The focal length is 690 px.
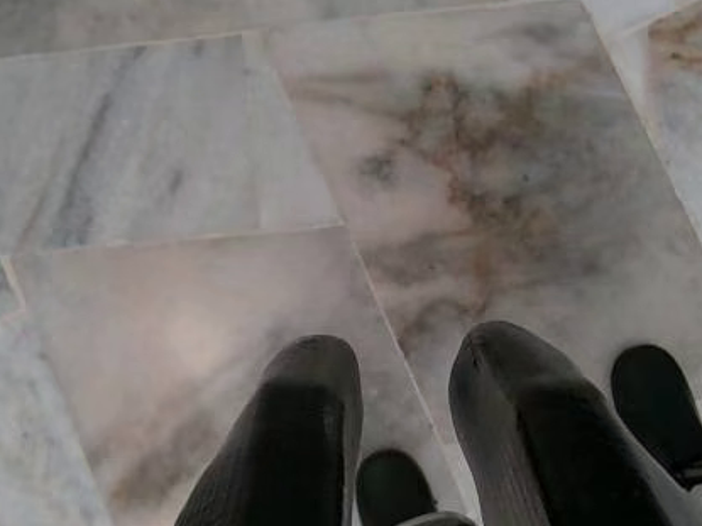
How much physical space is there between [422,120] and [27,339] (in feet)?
1.469

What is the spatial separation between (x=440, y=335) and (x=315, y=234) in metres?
0.160

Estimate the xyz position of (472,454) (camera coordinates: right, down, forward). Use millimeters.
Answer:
(19, 31, 107)

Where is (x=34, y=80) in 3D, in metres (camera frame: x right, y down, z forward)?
(-0.321, -0.184, 0.710)

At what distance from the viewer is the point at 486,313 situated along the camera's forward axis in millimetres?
676

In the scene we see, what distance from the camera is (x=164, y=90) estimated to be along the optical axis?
70.8 centimetres

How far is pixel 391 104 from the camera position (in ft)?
2.322

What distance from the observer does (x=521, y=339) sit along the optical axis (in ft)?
0.332

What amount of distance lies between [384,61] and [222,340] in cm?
32.7

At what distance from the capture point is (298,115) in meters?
0.705

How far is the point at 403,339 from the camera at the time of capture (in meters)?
0.673

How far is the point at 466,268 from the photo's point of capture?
0.684 metres

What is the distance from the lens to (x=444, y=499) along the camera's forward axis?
651 mm

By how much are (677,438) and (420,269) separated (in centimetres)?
28.1

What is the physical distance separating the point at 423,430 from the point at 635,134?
14.54 inches

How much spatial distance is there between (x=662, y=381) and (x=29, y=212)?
63.7cm

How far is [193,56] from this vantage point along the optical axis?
71.3 cm

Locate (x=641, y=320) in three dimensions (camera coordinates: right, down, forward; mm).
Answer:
(290, 58, 676)
